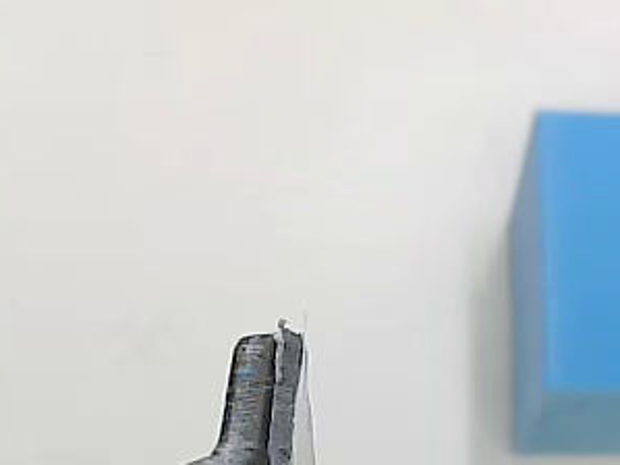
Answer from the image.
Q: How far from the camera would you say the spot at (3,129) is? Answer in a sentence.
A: It's about 11.8 inches away.
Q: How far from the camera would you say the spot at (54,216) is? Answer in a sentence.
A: It's about 11.5 inches away.
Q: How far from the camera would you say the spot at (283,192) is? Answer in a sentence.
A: It's about 11.6 inches away.
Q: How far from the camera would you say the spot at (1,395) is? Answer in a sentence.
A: It's about 10.9 inches away.
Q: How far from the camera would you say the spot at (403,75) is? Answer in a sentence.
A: It's about 11.9 inches away.
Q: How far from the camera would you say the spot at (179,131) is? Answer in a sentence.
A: It's about 11.7 inches away.
